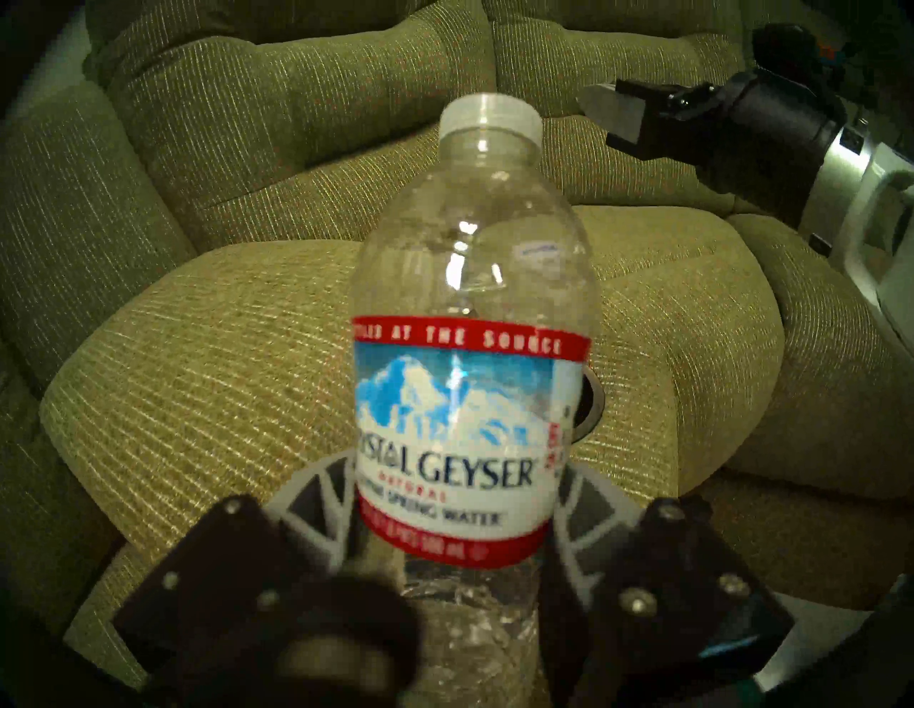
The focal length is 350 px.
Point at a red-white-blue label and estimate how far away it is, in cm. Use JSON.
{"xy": [457, 409], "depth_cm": 7.1}
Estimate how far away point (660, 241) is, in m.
0.581
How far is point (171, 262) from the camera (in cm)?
42.9
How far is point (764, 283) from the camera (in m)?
0.499
